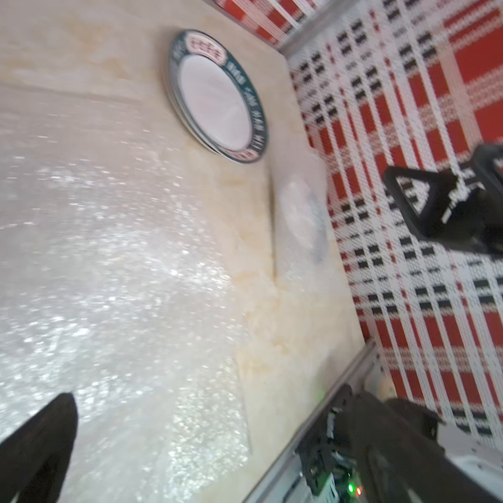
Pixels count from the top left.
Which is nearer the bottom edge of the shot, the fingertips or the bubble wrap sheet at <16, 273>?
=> the fingertips
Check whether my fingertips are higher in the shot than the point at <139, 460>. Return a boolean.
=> true
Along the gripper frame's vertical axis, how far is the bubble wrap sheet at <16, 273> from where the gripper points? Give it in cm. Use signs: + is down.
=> 3.1
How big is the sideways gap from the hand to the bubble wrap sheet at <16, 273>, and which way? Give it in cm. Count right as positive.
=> -15.6
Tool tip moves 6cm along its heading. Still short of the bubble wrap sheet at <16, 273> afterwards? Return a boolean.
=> true
